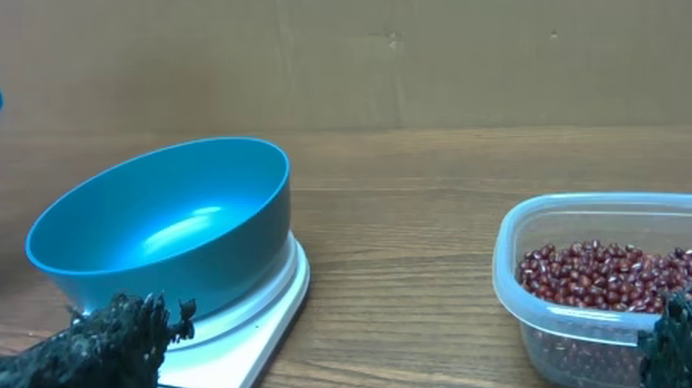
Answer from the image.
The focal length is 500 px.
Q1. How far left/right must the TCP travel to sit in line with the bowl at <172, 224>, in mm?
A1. From here, 200 mm left.

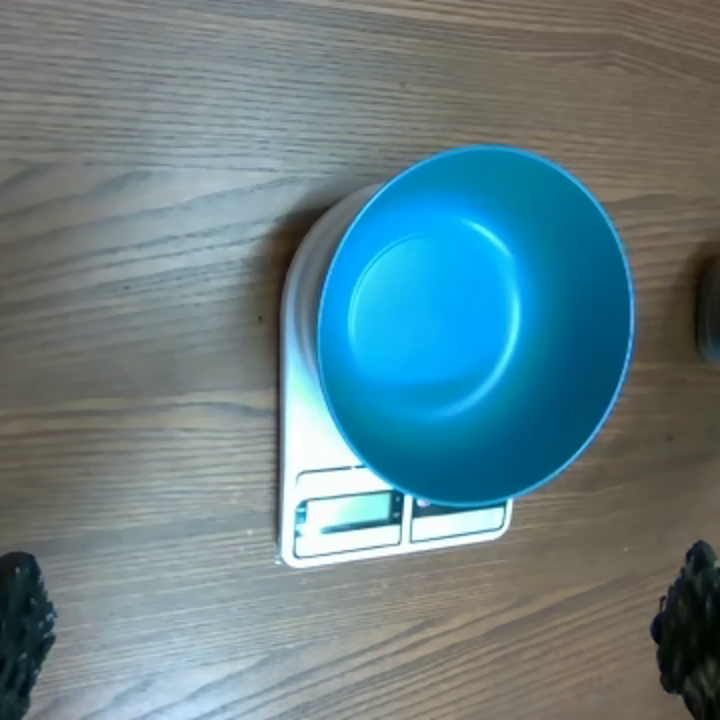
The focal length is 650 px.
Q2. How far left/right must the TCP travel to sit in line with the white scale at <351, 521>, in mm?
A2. From here, 10 mm left.

